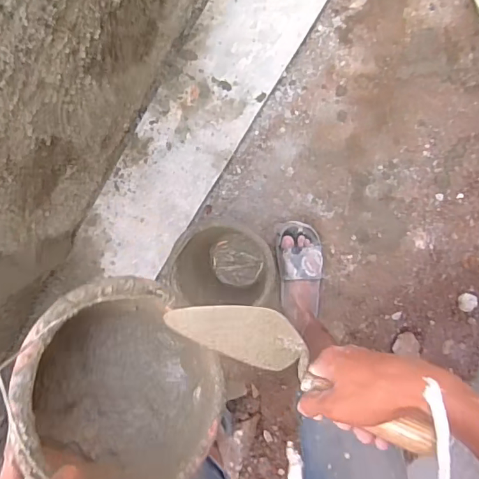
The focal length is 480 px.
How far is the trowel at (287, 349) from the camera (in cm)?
49.8
